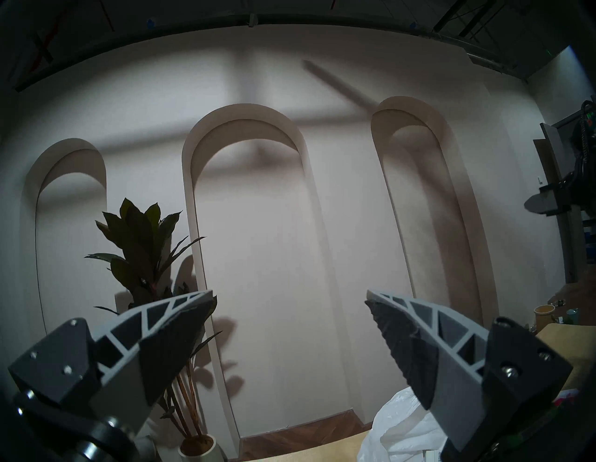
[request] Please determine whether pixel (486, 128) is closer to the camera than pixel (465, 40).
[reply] Yes.
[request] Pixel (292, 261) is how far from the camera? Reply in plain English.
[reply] In this image, the depth of pixel (292, 261) is roughly 1.54m.
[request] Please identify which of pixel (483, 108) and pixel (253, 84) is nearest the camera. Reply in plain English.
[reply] Between pixel (483, 108) and pixel (253, 84), the one more in the foreground is pixel (253, 84).
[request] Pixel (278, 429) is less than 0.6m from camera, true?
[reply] No.
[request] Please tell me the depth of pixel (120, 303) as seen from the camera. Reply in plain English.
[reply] Along the camera's viewing axis, pixel (120, 303) is 1.15m out.
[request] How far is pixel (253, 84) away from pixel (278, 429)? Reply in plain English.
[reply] The estimated distance from pixel (278, 429) to pixel (253, 84) is 2.38m.
